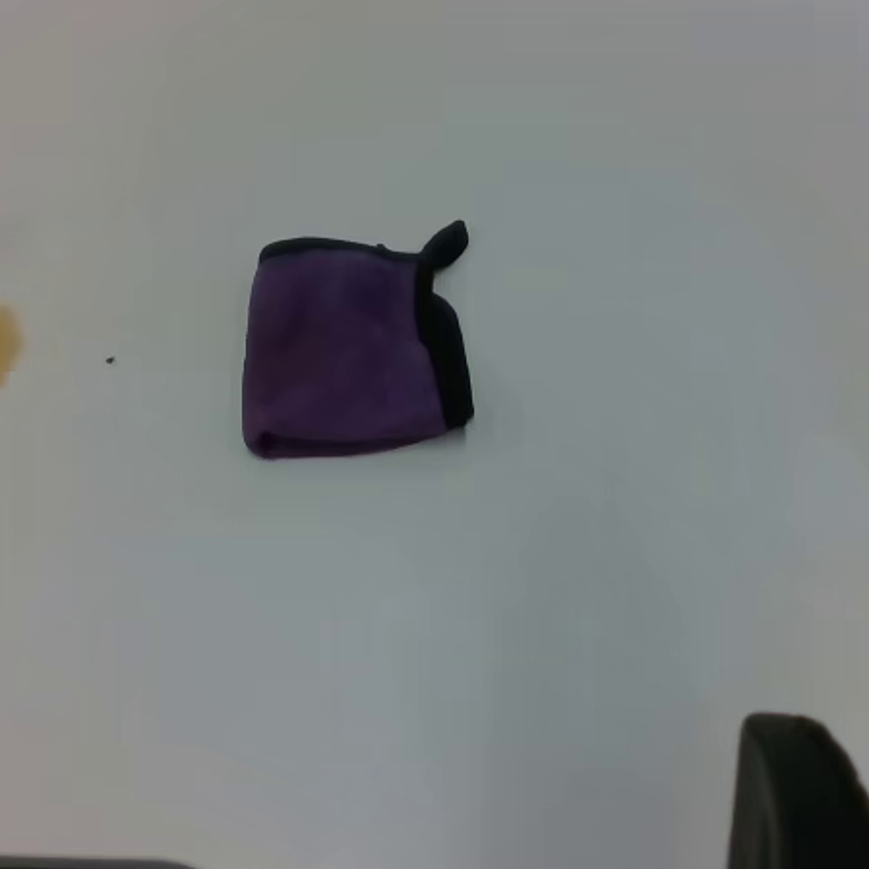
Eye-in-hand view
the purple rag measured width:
0.107 m
